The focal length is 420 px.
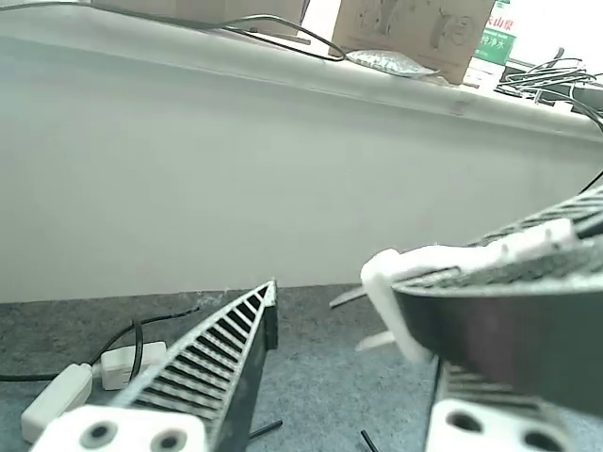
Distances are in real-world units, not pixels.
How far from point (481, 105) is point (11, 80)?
0.431m

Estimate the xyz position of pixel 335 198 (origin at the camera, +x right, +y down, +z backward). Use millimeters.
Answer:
(37, -32, -469)

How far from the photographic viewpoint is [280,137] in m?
0.413

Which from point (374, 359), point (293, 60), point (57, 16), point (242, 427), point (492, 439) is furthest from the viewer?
point (374, 359)

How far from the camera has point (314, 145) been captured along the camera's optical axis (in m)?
0.428

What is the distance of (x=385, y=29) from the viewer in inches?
17.43

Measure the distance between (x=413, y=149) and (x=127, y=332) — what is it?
0.341 meters

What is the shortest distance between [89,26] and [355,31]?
25.4 cm

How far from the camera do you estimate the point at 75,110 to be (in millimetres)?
348

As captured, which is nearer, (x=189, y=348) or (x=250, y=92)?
(x=189, y=348)

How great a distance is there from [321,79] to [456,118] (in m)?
0.167

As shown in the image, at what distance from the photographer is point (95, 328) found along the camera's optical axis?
1.245ft

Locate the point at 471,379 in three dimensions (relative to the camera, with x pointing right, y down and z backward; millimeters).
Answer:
(35, 31, -88)

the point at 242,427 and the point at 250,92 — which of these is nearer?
the point at 242,427

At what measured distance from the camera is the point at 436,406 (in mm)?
78

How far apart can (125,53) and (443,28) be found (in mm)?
318

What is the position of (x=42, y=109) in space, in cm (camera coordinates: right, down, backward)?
(-20.7, -9.4, -34.0)

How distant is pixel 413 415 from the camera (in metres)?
0.377

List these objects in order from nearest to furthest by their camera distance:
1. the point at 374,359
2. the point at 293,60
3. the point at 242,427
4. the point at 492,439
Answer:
1. the point at 492,439
2. the point at 242,427
3. the point at 293,60
4. the point at 374,359

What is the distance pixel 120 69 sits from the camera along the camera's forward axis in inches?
13.40

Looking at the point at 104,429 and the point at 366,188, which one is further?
the point at 366,188

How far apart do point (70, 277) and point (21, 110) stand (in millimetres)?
165

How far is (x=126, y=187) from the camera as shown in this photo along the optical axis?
395mm
